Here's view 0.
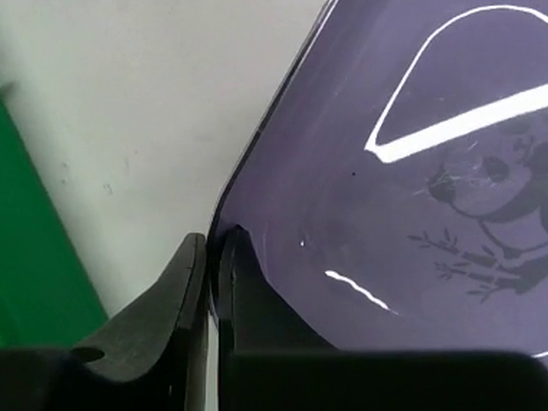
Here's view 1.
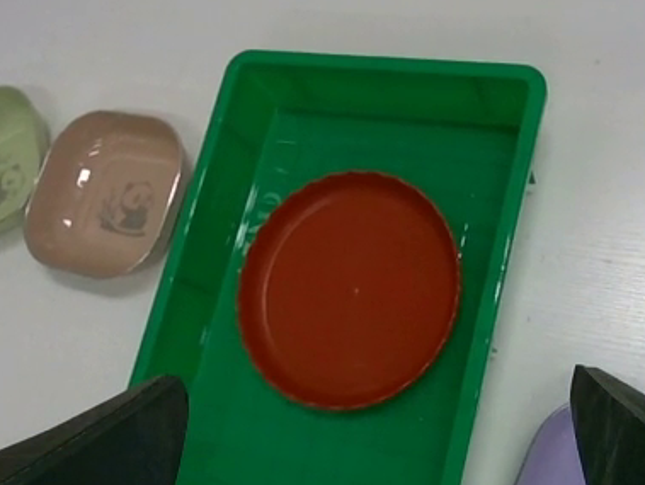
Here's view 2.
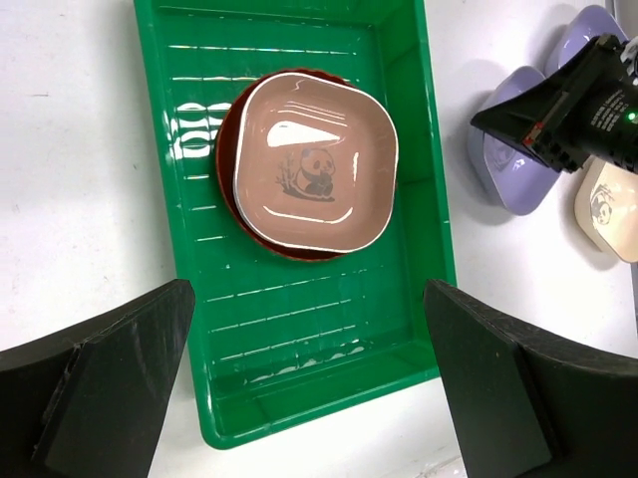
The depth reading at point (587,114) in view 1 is 47.6 cm.
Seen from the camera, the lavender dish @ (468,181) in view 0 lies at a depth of 16.3 cm.
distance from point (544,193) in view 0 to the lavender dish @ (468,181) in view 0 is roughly 2.0 cm
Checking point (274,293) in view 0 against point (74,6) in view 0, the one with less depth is point (274,293) in view 0.
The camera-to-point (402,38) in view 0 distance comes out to 15.3 cm.
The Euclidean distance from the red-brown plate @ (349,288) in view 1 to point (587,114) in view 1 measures 21.4 cm.
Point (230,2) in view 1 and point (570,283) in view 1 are 40.4 cm apart.
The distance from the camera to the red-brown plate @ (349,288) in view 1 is 49.6 cm.
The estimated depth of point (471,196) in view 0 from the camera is 16.4 cm.
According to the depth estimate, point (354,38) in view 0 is 15.7 cm from the camera.
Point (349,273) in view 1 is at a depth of 50.0 cm.
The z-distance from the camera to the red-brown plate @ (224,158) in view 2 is 31.7 cm.
